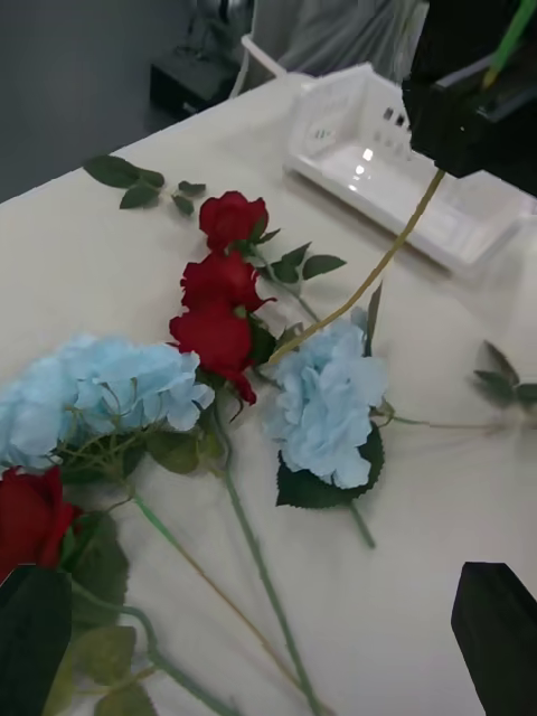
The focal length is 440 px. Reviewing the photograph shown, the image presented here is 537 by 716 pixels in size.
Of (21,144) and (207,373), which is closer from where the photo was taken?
(207,373)

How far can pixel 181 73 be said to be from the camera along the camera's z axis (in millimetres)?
2111

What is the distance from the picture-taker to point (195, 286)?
41.4cm

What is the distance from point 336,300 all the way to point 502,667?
0.48m

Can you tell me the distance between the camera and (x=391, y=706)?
298 millimetres

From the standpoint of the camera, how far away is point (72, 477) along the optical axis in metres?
0.30

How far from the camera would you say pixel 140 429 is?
32.7cm

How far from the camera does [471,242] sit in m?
0.71

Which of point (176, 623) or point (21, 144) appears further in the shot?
point (21, 144)

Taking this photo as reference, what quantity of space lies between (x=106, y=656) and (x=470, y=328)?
546 mm

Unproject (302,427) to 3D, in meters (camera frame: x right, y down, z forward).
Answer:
(0.030, 0.056, 0.355)

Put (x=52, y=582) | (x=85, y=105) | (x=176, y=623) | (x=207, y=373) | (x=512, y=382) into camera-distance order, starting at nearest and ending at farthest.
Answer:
1. (x=52, y=582)
2. (x=176, y=623)
3. (x=207, y=373)
4. (x=512, y=382)
5. (x=85, y=105)

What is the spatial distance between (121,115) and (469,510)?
2.29 meters

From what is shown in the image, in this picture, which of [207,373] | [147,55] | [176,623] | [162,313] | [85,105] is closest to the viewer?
[176,623]

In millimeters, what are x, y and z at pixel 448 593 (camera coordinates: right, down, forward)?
(150, 194, 359)

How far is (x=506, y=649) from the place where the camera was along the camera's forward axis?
84 millimetres

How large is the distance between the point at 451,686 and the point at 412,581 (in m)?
0.07

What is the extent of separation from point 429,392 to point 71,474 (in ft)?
1.23

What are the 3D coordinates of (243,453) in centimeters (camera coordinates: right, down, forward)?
(-2.0, 8.3, 38.0)

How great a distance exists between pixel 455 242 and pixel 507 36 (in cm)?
59.4

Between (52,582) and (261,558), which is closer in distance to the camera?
(52,582)

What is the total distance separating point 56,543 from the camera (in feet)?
0.79

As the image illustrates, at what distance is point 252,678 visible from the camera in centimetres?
28.5
